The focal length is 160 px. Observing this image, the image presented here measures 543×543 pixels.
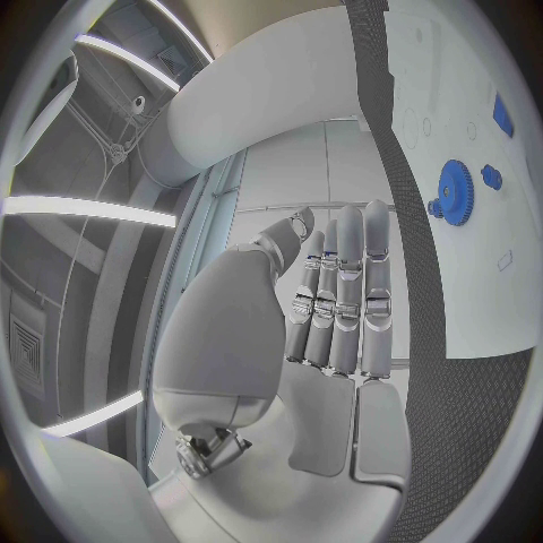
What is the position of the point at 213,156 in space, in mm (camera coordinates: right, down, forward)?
(-674, -1025, 1440)

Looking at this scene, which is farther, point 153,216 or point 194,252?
point 194,252

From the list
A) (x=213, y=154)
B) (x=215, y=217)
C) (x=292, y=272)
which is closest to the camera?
(x=292, y=272)

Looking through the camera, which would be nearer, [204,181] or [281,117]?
[281,117]

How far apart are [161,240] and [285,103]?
167.2 centimetres

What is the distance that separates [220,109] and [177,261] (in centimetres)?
130.3

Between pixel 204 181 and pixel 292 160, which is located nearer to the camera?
pixel 292 160

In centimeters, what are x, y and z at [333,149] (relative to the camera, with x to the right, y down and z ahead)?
(54.1, -90.8, 119.2)

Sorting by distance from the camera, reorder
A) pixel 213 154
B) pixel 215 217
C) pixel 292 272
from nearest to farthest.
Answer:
pixel 292 272, pixel 213 154, pixel 215 217

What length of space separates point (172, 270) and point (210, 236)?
2.122 ft

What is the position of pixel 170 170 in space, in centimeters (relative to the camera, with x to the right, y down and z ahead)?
(-122.9, -96.9, 142.3)

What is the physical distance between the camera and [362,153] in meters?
1.074

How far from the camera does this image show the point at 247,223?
4.093 ft

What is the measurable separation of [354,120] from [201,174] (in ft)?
6.834

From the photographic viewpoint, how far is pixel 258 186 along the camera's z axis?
135.0 centimetres

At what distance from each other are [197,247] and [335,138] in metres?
1.882

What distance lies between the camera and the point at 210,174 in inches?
85.84

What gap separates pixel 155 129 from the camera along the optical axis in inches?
40.58

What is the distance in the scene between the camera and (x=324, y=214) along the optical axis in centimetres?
103.6

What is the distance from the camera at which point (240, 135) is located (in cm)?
126.4

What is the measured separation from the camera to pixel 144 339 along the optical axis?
1.007 meters

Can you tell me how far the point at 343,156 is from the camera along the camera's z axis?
113.0cm

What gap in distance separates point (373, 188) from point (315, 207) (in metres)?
0.480
